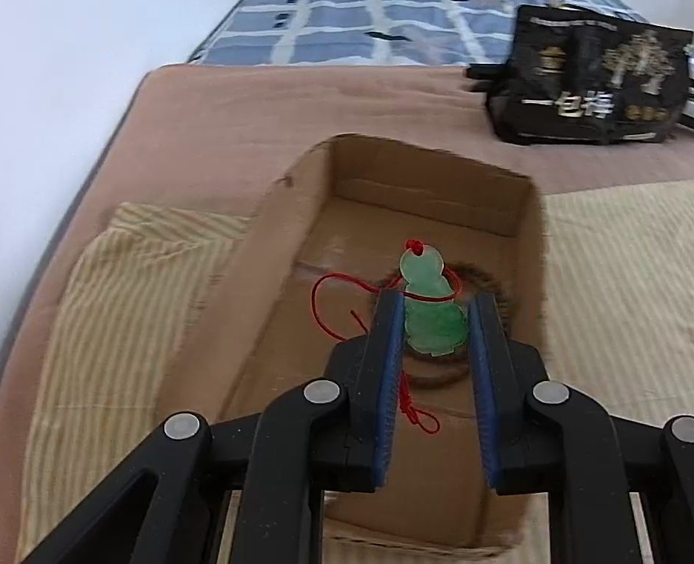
Q: How much larger is the depth of point 140,151 than that of point 327,218 in centimeters? No need to be exact.
A: About 7 centimetres
Q: Check whether the distance from the camera to point 72,303 exceeds 10 centimetres.
A: Yes
Q: Which is the more distant of point 286,159 and point 101,248?
A: Point 286,159
Q: Point 498,47 is how far from the camera in centimeters? No need to be exact.
A: About 64 centimetres
